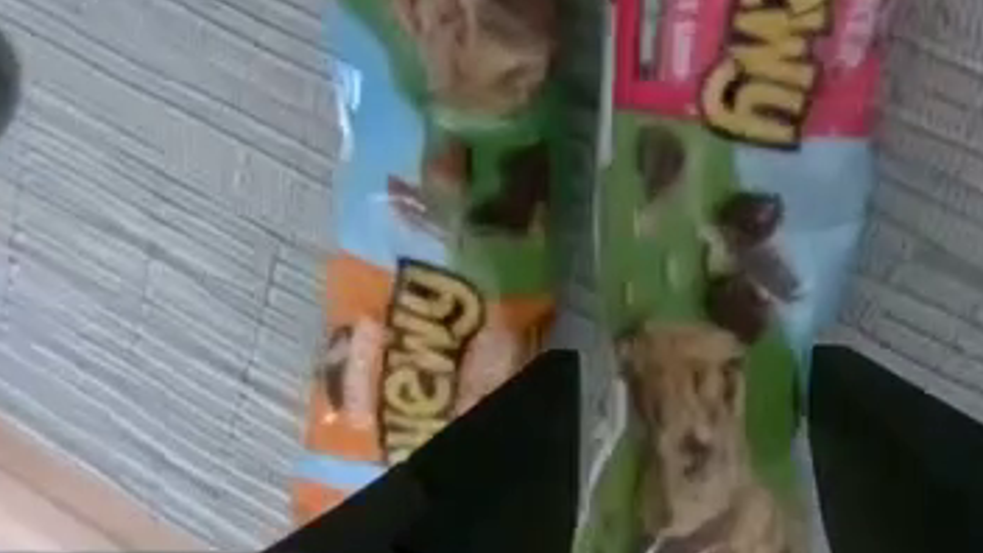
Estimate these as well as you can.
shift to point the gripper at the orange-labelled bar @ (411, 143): Left by 3.7 cm, up by 2.7 cm
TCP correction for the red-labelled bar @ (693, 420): Left by 0.1 cm, down by 0.3 cm
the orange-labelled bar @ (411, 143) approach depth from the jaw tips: 1.6 cm
